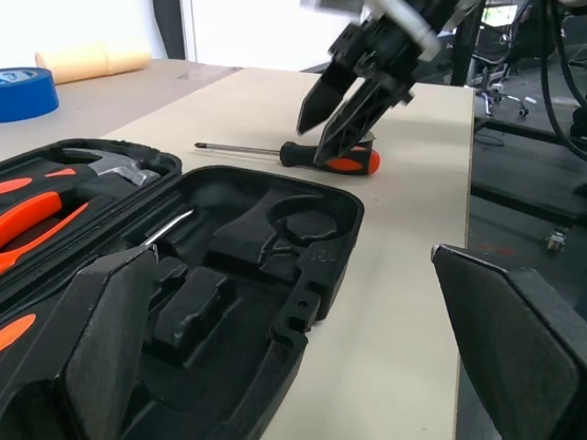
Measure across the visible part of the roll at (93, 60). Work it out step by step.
Actual size ≈ 4.8 cm
Edge pixels: (90, 45), (96, 76)
Size in pixels = √((96 - 90)² + (76 - 45)²) = 32 px
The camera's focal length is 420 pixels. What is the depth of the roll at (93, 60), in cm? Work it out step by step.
Distance = focal length · actual size / size in pixels = 420 · 4.8 / 32 = 63.0 cm
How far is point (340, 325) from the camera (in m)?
0.217
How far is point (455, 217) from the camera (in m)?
0.303
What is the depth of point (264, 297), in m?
0.222
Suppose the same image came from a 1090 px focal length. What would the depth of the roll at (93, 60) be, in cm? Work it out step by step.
Distance = focal length · actual size / size in pixels = 1090 · 4.8 / 32 = 163.5 cm
